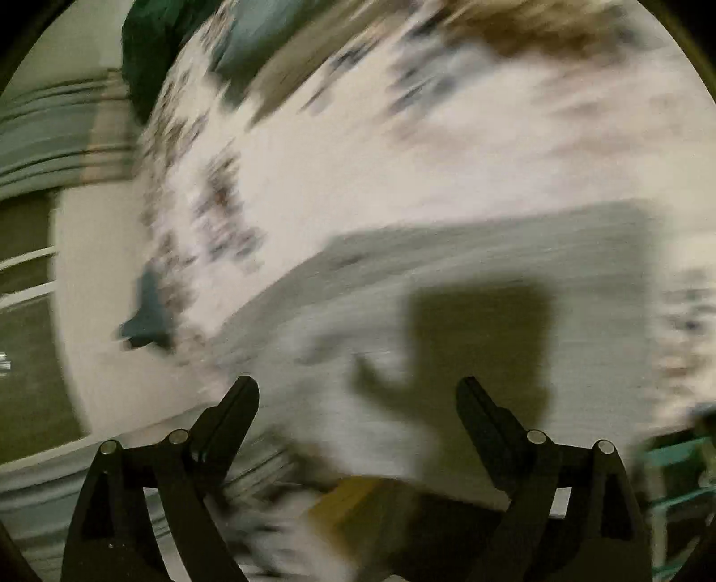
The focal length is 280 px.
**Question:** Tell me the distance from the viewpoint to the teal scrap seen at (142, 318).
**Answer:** 0.854 meters.

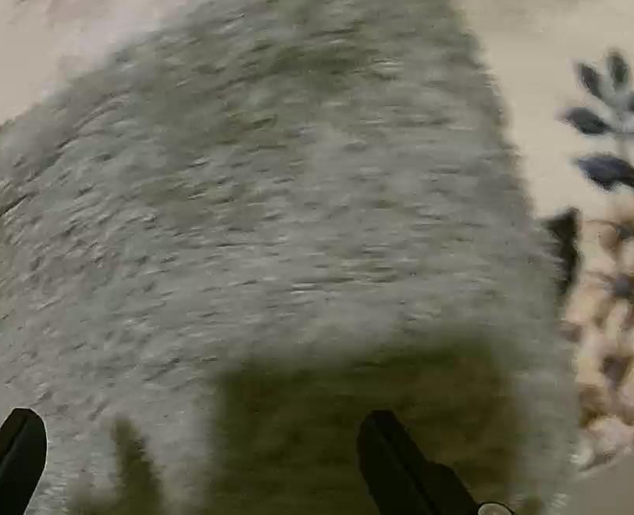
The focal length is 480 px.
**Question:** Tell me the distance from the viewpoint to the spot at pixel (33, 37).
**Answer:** 0.230 meters.

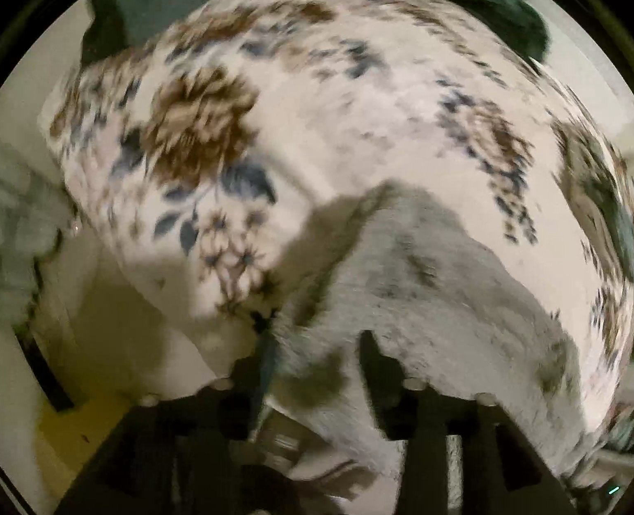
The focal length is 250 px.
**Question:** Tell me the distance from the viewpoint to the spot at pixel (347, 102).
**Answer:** 0.228 meters.

